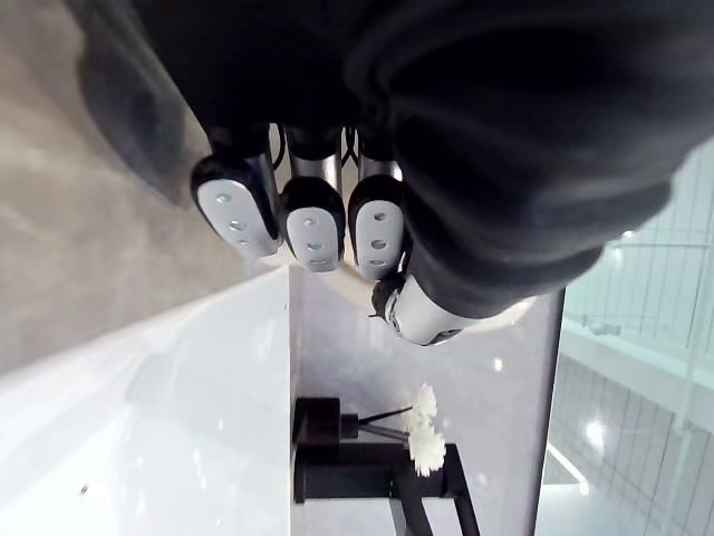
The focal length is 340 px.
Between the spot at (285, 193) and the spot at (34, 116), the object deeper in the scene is the spot at (285, 193).
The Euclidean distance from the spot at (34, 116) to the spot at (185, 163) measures 2.0 in.
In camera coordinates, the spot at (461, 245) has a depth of 2.5 in.
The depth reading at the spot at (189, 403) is 5.4 in.
